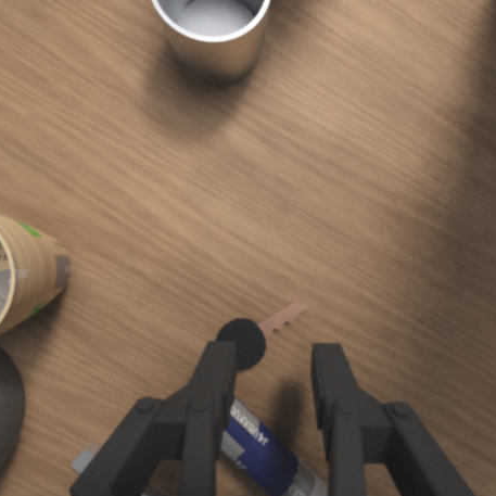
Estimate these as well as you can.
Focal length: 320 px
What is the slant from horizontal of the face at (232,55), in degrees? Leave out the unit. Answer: 88
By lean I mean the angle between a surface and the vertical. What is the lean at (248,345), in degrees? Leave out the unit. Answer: 90
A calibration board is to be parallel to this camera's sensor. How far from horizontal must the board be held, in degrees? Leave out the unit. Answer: 1
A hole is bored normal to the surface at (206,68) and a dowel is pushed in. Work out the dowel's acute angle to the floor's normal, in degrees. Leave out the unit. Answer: 86
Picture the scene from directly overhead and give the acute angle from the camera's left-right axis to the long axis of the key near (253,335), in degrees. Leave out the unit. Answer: 39
